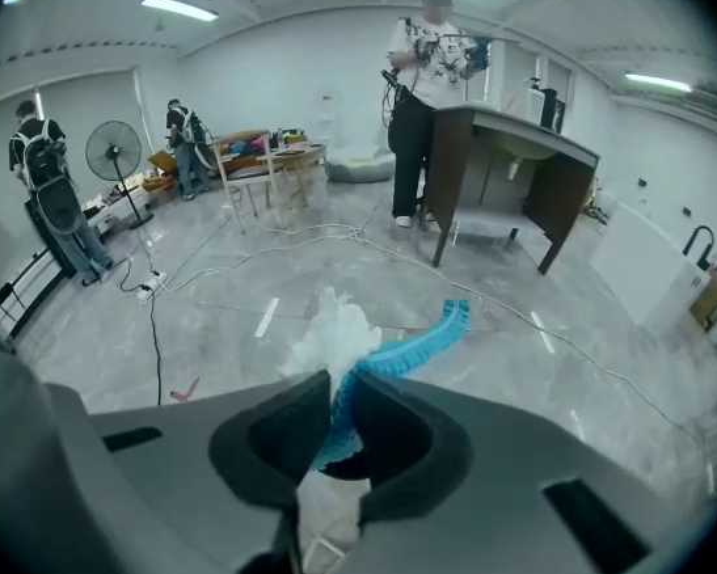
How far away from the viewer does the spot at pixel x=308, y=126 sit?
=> Roughly 2.719 m from the viewpoint.
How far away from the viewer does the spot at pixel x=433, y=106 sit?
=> Roughly 0.792 m from the viewpoint.
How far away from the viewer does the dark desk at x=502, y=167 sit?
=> Roughly 0.929 m from the viewpoint.
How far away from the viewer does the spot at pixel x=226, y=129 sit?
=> Roughly 2.647 m from the viewpoint.
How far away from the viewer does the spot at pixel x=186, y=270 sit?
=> Roughly 0.941 m from the viewpoint.
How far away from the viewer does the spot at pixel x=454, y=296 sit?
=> Roughly 0.840 m from the viewpoint.
